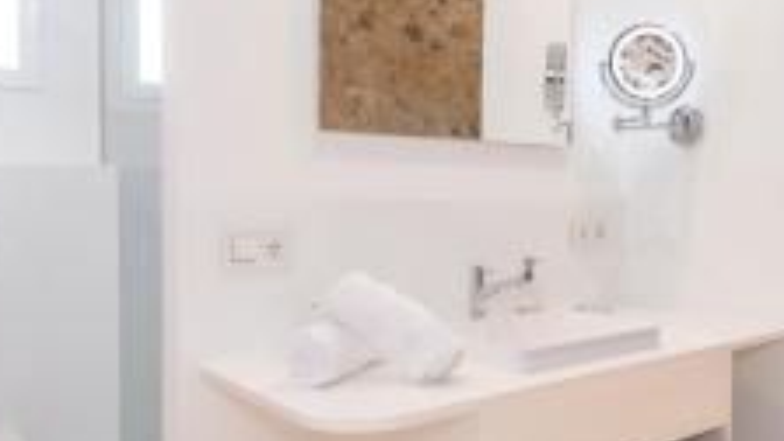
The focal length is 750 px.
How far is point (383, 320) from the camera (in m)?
1.411
